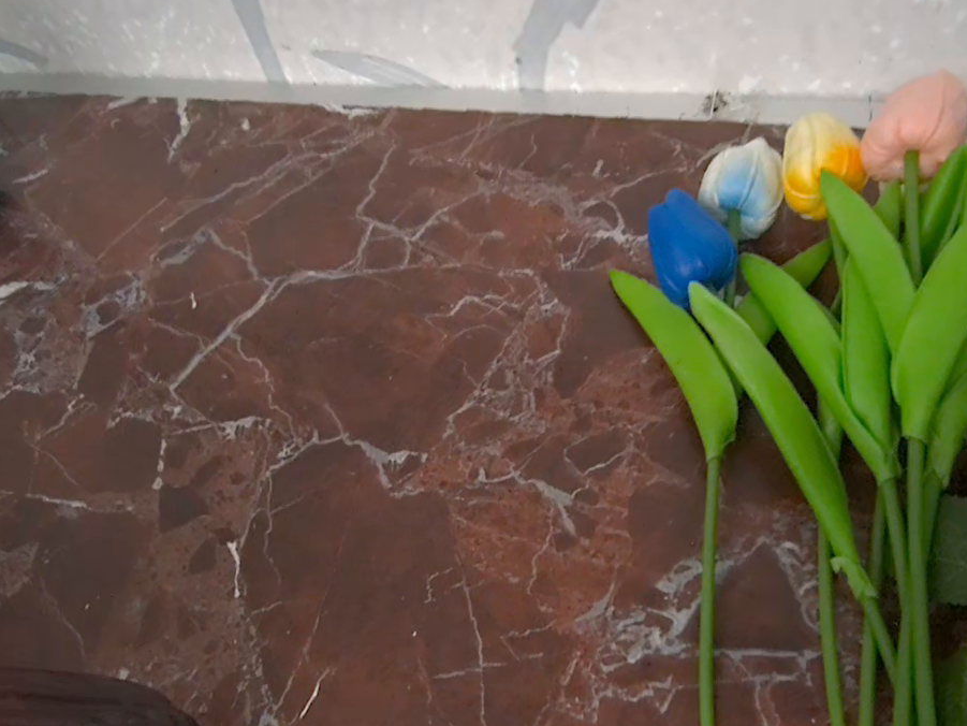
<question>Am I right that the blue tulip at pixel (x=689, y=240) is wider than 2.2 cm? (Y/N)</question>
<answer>Y.</answer>
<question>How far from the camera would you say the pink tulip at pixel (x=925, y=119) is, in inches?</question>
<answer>10.8</answer>
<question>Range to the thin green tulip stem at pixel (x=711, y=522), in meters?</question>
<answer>0.270</answer>
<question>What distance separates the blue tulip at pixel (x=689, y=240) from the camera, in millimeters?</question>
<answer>298</answer>
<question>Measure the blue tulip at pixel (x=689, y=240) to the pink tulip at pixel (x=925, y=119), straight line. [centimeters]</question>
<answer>9.5</answer>
